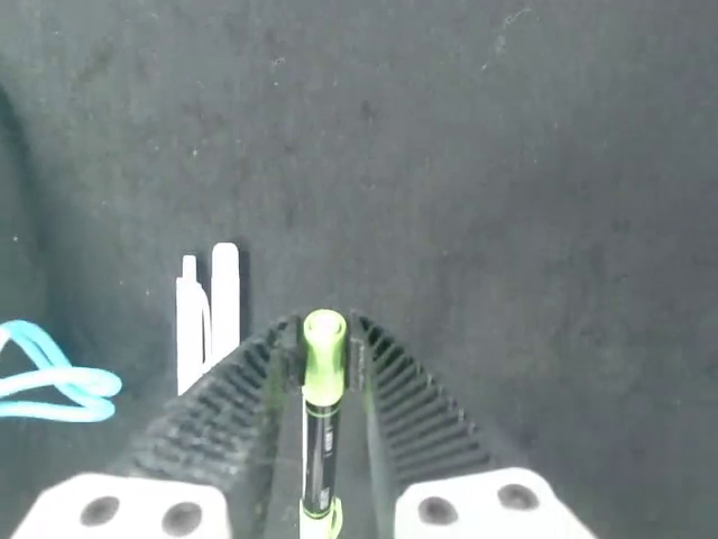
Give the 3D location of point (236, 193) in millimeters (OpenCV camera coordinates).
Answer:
(-63, -36, 237)

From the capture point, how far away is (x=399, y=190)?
0.787 ft

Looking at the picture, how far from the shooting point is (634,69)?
0.24 meters

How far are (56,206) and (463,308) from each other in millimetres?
196

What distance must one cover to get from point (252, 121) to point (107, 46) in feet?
0.24

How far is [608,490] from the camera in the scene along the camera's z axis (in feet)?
0.81

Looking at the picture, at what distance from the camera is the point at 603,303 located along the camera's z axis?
246 millimetres

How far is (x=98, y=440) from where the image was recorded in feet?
0.78

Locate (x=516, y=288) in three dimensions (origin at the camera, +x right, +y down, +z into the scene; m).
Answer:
(0.070, 0.009, 0.243)

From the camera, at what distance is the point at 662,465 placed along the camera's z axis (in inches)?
9.79

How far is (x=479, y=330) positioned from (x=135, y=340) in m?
0.16

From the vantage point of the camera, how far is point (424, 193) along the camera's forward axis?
24.0 centimetres

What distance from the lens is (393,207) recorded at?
0.787ft

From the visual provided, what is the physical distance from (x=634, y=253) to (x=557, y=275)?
0.130 ft

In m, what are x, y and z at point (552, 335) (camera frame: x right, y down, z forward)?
(0.088, 0.032, 0.245)

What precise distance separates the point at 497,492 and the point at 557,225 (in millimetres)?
190

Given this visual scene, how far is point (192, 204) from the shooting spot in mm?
236

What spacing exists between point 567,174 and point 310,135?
0.12 metres
